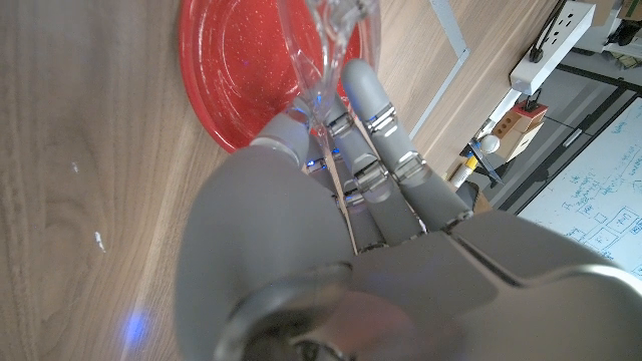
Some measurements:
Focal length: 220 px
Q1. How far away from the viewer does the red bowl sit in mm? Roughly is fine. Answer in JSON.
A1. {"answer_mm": 200}

